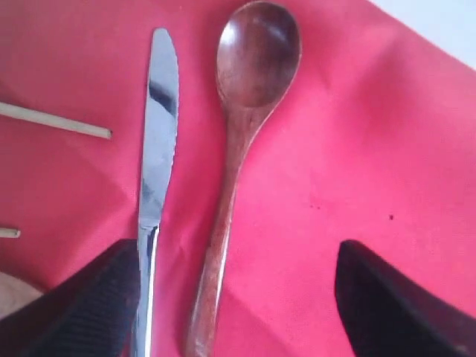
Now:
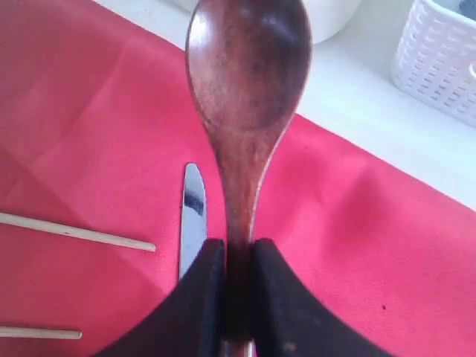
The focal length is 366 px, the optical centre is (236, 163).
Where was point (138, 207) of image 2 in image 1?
[89, 82]
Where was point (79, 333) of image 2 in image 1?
[17, 232]
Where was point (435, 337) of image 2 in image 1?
[450, 254]
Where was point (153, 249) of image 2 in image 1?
[108, 136]
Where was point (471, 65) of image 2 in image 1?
out of view
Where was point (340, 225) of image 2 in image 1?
[349, 117]
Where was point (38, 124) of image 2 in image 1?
out of view
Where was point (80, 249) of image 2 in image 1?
[15, 131]
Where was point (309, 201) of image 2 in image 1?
[313, 84]
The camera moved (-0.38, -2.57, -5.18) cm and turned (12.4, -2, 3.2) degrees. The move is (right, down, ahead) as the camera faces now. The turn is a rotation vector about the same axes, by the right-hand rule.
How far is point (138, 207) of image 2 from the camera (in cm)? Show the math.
In image 1: (89, 82)
Lens distortion: small
Corrected for the turn = (89, 82) rotated by (-12.4, 2, -3.2) degrees = (105, 171)
Disparity in y = 171 - 207 = -36 px
Pixels from centre = 171 - 163 = 8 px
Depth = (focal length * move down - pixels from centre * move ahead) / disparity = (366 * (-2.57) - 8 * (-5.18)) / (-36) = (-940.62 - (-41.44)) / (-36) = -899.18 / (-36) = 25.0 cm
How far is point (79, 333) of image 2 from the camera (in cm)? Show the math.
In image 1: (17, 232)
Lens distortion: small
Corrected for the turn = (17, 232) rotated by (-12.4, 2, -3.2) degrees = (26, 329)
Disparity in x = 26 - 79 = -53 px
Pixels from centre = 26 - 236 = -210 px
Depth = (focal length * move right - pixels from centre * move ahead) / disparity = (366 * (-0.38) - (-210) * (-5.18)) / (-53) = (-139.08 - 1087.8) / (-53) = -1226.88 / (-53) = 23.1 cm
